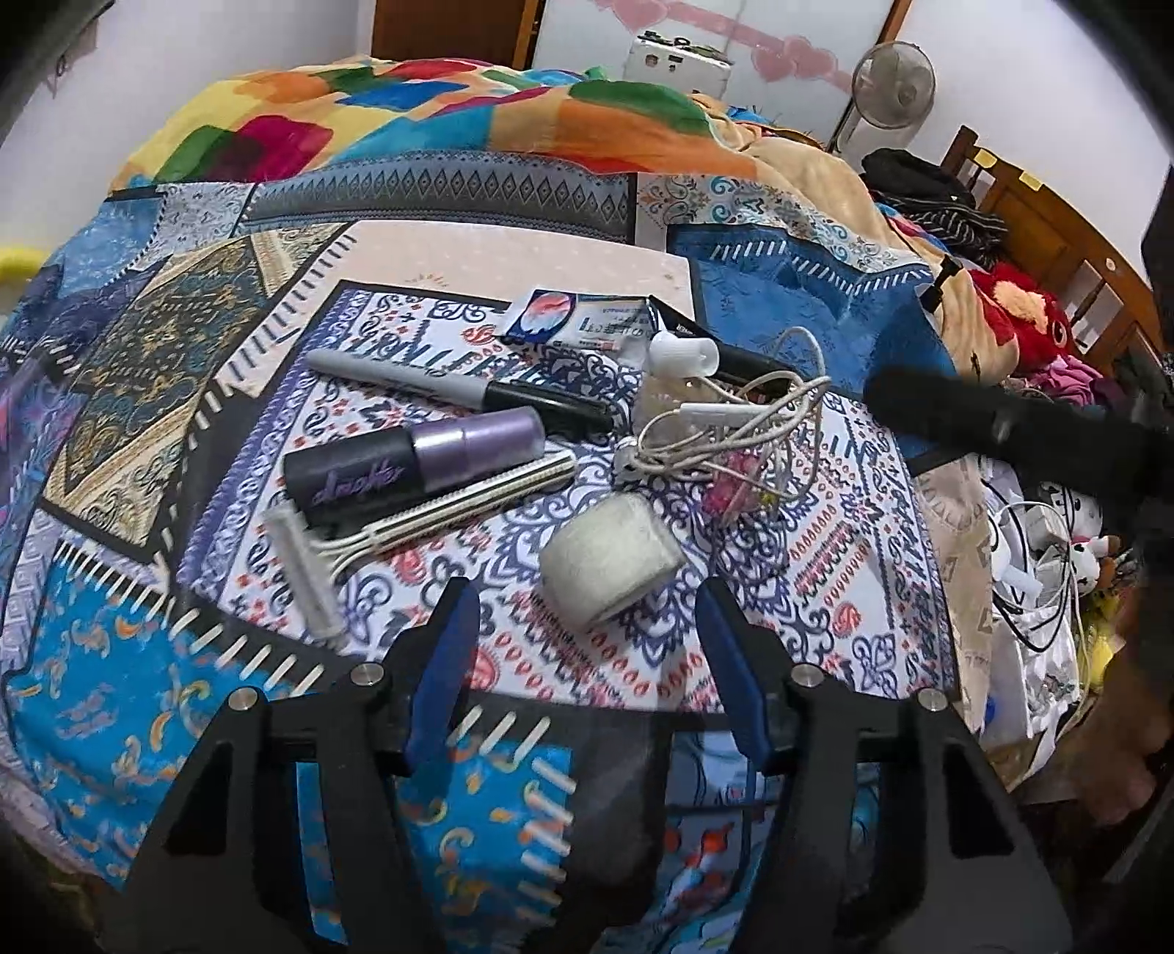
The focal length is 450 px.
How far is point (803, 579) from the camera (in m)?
0.159
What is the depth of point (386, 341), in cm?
18.2
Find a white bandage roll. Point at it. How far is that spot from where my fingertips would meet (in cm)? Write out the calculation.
Where the fingertips would meet: pixel (586, 591), depth ≈ 13.1 cm
White bandage roll: pixel (613, 555), depth ≈ 10.6 cm
Ahead = object depth − fingertip depth = 10.6 − 13.1 = -2.5 cm
Right of the fingertips ≈ 0.6 cm
Down from the fingertips ≈ -1.5 cm
Distance = √(ahead² + right² + down²) = √((-2.5)² + 0.6² + (-1.5)²) = 3.0 cm
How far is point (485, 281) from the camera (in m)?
0.216
